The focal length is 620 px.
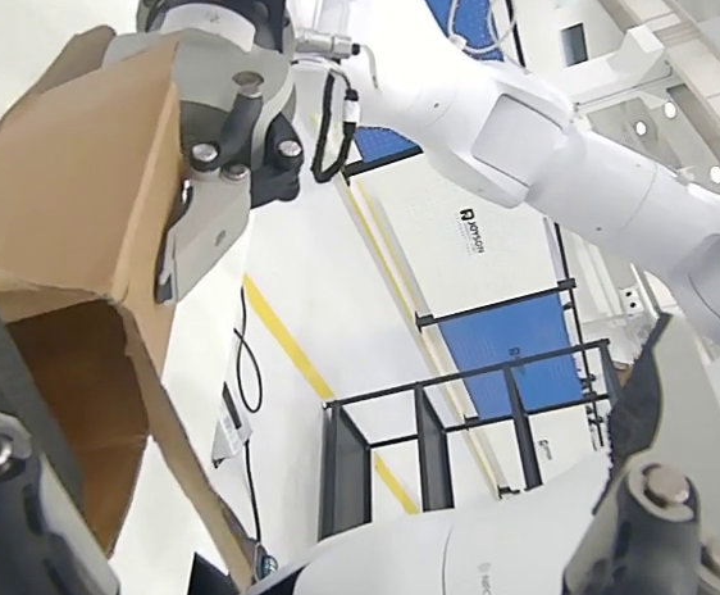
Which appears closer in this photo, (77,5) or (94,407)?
(94,407)

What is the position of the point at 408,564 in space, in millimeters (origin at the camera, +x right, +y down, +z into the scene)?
(44, 243, 560)

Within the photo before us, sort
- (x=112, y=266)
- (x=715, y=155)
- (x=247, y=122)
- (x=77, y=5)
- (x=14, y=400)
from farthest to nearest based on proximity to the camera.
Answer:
(x=715, y=155) > (x=77, y=5) > (x=247, y=122) > (x=112, y=266) > (x=14, y=400)

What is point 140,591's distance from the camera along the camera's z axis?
1.310 ft

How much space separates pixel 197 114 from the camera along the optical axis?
0.21m

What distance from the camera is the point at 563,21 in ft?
18.02

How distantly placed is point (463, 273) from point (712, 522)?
399.2cm

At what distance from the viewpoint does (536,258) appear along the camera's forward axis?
3.91m

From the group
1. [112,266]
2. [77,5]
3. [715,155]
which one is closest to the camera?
[112,266]

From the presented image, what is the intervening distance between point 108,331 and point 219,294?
0.45 metres

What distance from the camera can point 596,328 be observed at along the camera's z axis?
425.5 cm

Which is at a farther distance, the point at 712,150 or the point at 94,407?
the point at 712,150

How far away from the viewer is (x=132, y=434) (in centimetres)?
18.2

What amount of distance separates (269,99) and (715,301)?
464 millimetres

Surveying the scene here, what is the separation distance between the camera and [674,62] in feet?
16.85

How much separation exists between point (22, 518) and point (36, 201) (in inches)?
4.60

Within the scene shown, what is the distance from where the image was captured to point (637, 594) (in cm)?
7.1

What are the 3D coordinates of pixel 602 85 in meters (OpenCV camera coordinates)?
(2.102, -1.835, 5.304)

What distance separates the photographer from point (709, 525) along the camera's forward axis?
0.273 ft

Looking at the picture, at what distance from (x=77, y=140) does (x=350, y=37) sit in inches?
6.76

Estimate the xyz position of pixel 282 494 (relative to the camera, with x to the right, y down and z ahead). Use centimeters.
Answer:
(-24.7, 62.4, 194.8)

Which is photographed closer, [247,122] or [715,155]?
[247,122]

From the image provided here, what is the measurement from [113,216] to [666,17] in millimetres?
6254
